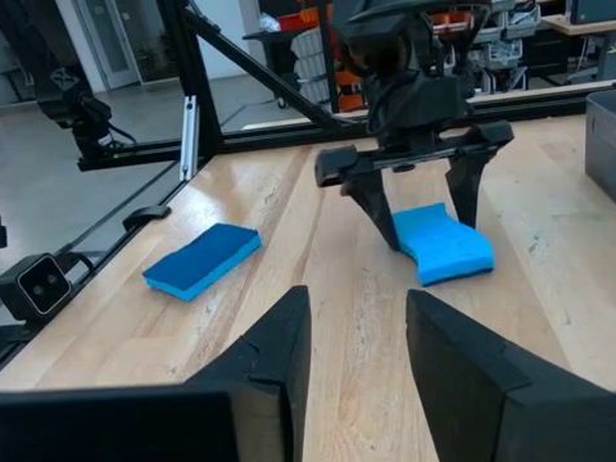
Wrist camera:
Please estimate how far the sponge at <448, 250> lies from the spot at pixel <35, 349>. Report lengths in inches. It comes to 14.1 inches.
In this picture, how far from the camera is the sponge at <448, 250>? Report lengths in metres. About 0.339 metres.
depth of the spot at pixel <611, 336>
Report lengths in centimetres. Roughly 26.1 centimetres.
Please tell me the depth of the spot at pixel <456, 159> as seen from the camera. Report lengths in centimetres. Maybe 37.3 centimetres.
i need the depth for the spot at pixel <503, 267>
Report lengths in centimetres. Close to 34.2 centimetres.
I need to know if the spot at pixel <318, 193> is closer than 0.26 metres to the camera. no
